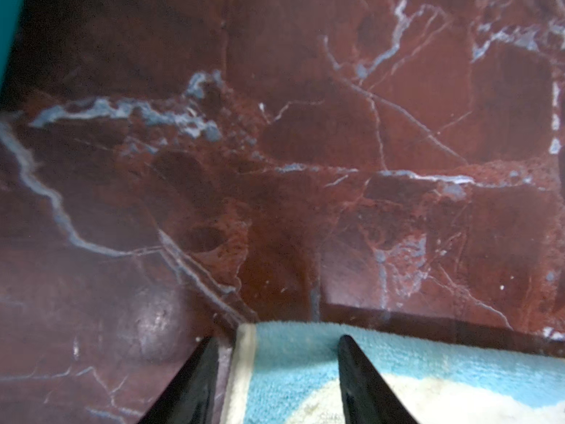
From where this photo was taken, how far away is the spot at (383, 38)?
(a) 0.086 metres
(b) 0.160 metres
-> a
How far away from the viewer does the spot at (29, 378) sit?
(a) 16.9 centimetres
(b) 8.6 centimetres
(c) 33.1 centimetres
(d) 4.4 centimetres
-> b
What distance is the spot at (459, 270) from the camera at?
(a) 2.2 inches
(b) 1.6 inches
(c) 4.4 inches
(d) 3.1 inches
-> c
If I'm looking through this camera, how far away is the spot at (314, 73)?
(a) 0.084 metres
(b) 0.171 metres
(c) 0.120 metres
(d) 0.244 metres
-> a
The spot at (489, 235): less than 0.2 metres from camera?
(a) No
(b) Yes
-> b
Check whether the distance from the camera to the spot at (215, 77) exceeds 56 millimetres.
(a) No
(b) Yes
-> b
